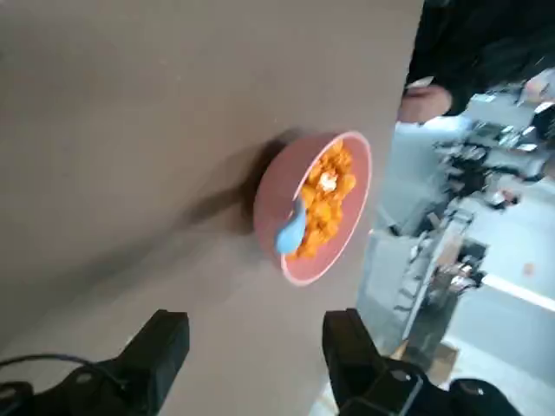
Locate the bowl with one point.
[314, 209]
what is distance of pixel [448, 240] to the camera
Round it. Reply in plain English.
2.3 m or so.
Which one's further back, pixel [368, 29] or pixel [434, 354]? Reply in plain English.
The more distant is pixel [434, 354].
